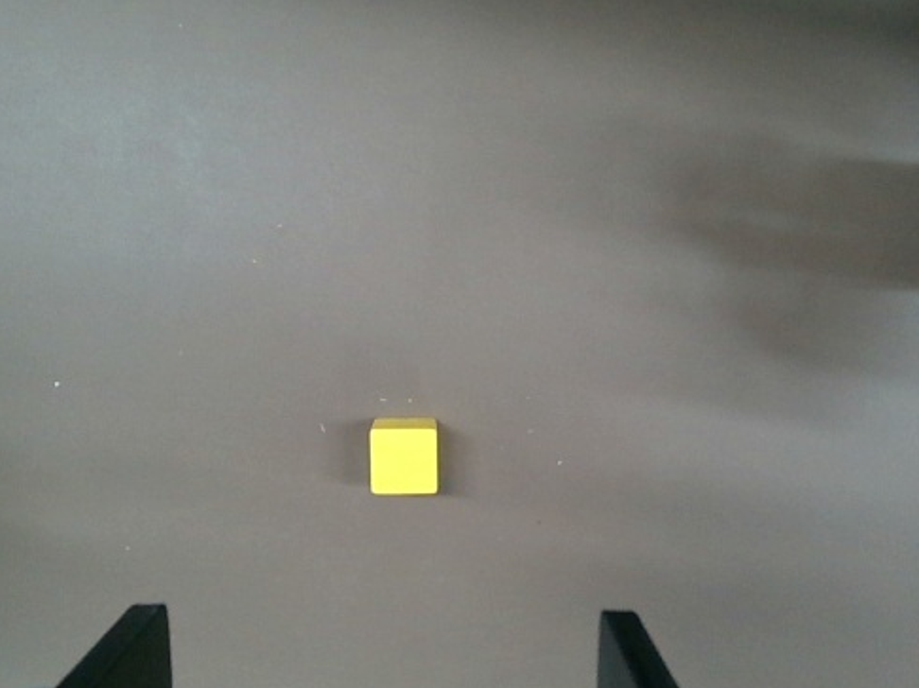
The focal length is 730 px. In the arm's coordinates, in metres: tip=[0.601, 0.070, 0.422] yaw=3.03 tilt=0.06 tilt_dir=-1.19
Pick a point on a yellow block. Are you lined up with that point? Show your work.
Yellow block: at (403, 445)
Where the gripper would land: (436, 402)
Offset right in the picture: about -0.023 m
Offset up in the picture: about -0.026 m
Picture right, in the arm's axes = (cos(yaw), sin(yaw)) = (cos(3.03), sin(3.03)) = (-0.994, 0.111)
Picture up, in the arm's axes = (-sin(yaw), cos(yaw)) = (-0.111, -0.994)
Move = offset right * picture right + offset up * picture up = -0.023 * (-0.994, 0.111) + (-0.026) * (-0.111, -0.994) = (0.026, 0.023) m
New position = tip + move = (0.601, 0.070) + (0.026, 0.023) = (0.627, 0.093) m
Length of the move = sqrt(0.026^2 + 0.023^2) = 0.035 m
Lined up (within 0.02 m)? 0.035 >= 0.02, so no
